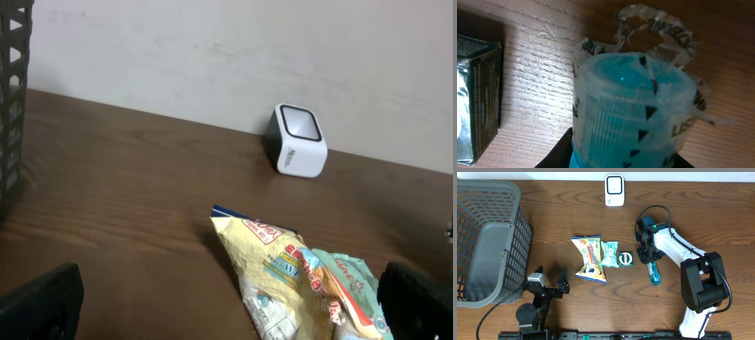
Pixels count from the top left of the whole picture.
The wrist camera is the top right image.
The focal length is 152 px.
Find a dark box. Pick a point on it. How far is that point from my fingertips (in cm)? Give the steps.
Where the fingertips would meet: at (604, 139), depth ≈ 9.5 cm
Dark box: at (476, 98), depth ≈ 6.9 cm
Forward = object depth - fingertip depth = 6.9 - 9.5 = -2.6 cm
Right of the fingertips ≈ -5.9 cm
Down from the fingertips ≈ -2.8 cm
Distance = √(forward² + right² + down²) = √((-2.6)² + (-5.9)² + (-2.8)²) = 7.0 cm
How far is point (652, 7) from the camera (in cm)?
7.2
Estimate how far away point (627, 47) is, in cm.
7.9
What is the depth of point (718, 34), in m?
0.080
